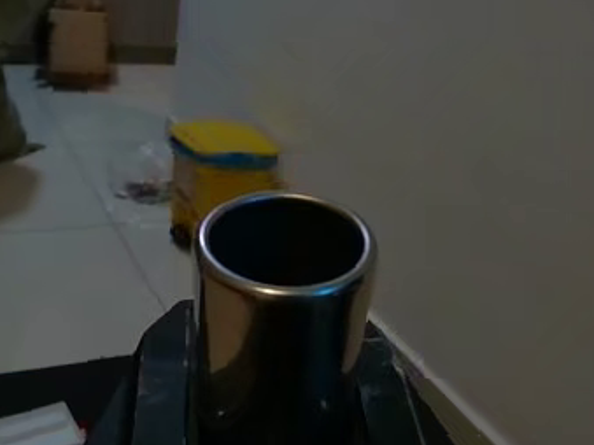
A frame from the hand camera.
In the real scene, pixel <176, 151> and pixel <7, 435> are separated by 66 centimetres, point to point.
In the real scene, pixel <172, 202> and pixel <223, 412> are separated by 142 centimetres, point to point.
In the real scene, pixel <134, 233> and pixel <184, 395> are separated by 143 centimetres, point to point.
Comparing how far pixel <176, 151> and pixel <184, 395> are from the camera, the nearer is pixel <184, 395>.
Measured from the camera, pixel <302, 407> is 7 centimetres away.
